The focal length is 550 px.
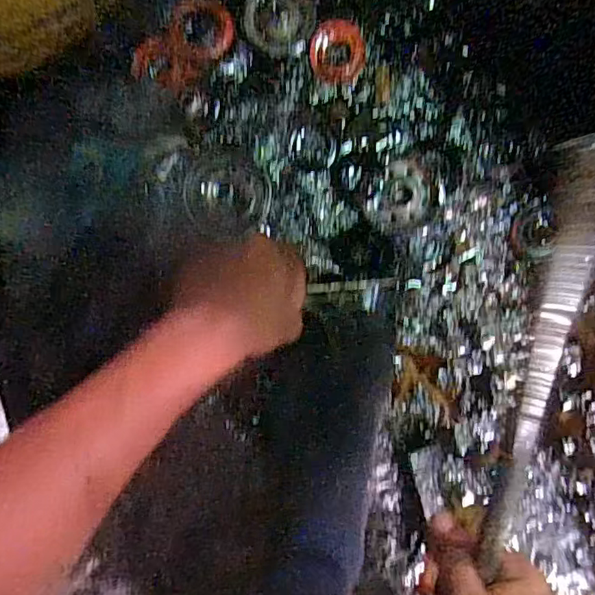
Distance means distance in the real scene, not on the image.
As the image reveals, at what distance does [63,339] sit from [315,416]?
0.654ft

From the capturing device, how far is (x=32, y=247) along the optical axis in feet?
1.355

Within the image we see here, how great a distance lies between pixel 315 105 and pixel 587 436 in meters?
0.396

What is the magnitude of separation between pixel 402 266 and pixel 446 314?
6.1cm

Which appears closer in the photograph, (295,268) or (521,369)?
(295,268)

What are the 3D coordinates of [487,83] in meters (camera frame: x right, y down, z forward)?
(0.163, -0.183, 0.469)

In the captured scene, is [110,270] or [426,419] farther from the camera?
[426,419]

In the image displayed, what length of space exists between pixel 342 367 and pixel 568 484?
10.75 inches

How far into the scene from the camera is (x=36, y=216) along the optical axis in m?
0.418

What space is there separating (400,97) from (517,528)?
41.3 cm

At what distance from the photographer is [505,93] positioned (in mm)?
463

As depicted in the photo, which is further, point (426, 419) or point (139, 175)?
point (426, 419)

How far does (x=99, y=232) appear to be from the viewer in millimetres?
442

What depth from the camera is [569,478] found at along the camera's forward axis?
20.56 inches

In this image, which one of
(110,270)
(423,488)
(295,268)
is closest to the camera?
(295,268)

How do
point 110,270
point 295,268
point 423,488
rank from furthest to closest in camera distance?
point 423,488
point 110,270
point 295,268

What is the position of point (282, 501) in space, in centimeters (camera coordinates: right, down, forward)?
(-1.0, 13.9, 37.3)

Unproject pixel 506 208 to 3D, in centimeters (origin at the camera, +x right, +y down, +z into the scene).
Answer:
(18.3, -7.8, 48.1)

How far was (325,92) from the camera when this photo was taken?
468 mm

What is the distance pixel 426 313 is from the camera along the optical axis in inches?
19.64

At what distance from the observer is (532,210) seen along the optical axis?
475mm

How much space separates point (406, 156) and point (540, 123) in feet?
0.364

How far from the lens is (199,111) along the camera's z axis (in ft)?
1.534
